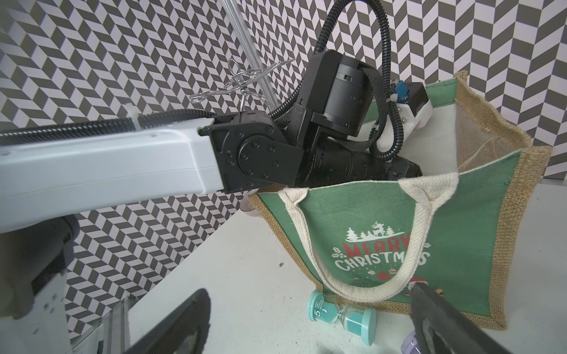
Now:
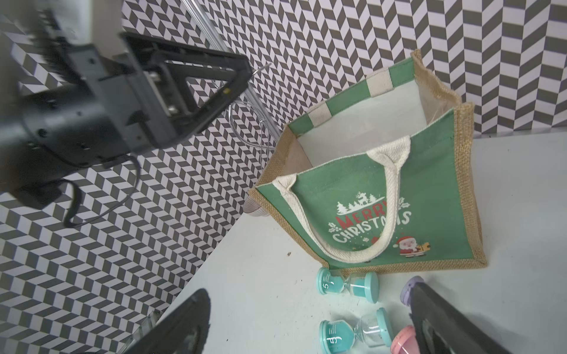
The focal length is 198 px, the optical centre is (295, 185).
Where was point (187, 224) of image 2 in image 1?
[179, 211]
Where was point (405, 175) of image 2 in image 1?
[436, 215]
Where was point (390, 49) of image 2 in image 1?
[423, 67]
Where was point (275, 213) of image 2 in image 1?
[275, 225]
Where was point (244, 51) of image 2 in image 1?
[267, 43]
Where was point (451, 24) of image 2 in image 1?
[496, 51]
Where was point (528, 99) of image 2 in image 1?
[564, 148]
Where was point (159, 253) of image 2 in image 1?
[145, 236]
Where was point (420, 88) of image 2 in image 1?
[458, 114]
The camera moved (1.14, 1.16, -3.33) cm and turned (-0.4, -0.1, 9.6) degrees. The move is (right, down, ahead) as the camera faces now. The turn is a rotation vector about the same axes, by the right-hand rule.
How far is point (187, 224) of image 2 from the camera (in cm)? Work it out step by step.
In image 1: (179, 211)
Lens distortion: small
With the camera's turn undone = (179, 211) rotated by (0.4, 0.1, -9.6) degrees = (185, 228)
Disparity in y = 228 - 224 = 4 px, too small to triangulate
Estimated depth ~ 67.5 cm
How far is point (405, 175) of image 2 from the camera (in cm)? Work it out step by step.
In image 1: (436, 215)
Lens distortion: small
With the camera's turn undone = (436, 215) rotated by (0.4, 0.1, -9.6) degrees = (439, 190)
Disparity in x = 439 - 405 = 34 px
Pixels from centre = 439 - 295 = 144 px
Depth = (focal length * move right - pixels from centre * move ahead) / disparity = (198 * 1.14 - 144 * (-3.33)) / 34 = (225.72 - (-479.52)) / 34 = 705.24 / 34 = 20.7 cm
